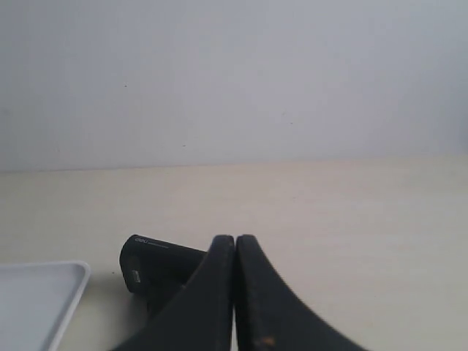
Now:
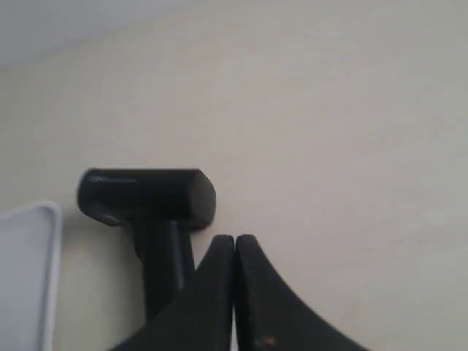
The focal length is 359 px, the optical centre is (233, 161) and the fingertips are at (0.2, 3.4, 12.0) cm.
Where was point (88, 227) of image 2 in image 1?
[107, 289]
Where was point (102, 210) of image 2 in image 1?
[135, 266]
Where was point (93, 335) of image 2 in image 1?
out of view
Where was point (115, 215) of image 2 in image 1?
[141, 275]
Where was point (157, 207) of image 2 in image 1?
[177, 268]
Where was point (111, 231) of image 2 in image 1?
[125, 297]
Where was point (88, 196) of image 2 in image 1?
[129, 251]
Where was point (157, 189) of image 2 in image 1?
[182, 255]
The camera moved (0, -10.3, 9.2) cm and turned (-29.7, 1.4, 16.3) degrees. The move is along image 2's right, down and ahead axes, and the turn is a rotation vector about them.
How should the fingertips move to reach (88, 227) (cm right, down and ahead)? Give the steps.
Same point in image 1: (107, 289)
Lens distortion: small
Corrected for the turn = (107, 289) rotated by (29.7, -1.4, -16.3) degrees = (119, 130)
Shift in y = 130 - 227 = -97 px
Pixels from centre = 130 - 161 = -31 px
Depth = (focal length × move down - pixels from centre × move ahead) / shift = (359 × (-10.3) - (-31) × 9.2) / (-97) = (-3697.7 - (-285.2)) / (-97) = -3412.5 / (-97) = 35.2 cm
Right of the camera ≈ -14.0 cm
Down from the camera ≈ 6.4 cm
Offset = (right, down, depth) - fingertips = (-14.0, 6.4, 35.2) - (0.2, 3.4, 12.0) = (-14.2, 3.0, 23.2) cm
Would closing now pinch that exact spot? no
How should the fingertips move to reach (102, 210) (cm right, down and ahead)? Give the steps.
Same point in image 1: (135, 266)
Lens distortion: small
Corrected for the turn = (135, 266) rotated by (29.7, -1.4, -16.3) degrees = (135, 102)
Shift in y = 102 - 210 = -108 px
Pixels from centre = 102 - 161 = -59 px
Depth = (focal length × move down - pixels from centre × move ahead) / shift = (359 × (-10.3) - (-59) × 9.2) / (-108) = (-3697.7 - (-542.8)) / (-108) = -3154.9 / (-108) = 29.2 cm
Right of the camera ≈ -10.5 cm
Down from the camera ≈ 4.0 cm
Offset = (right, down, depth) - fingertips = (-10.5, 4.0, 29.2) - (0.2, 3.4, 12.0) = (-10.7, 0.6, 17.2) cm
Would closing now pinch that exact spot? no
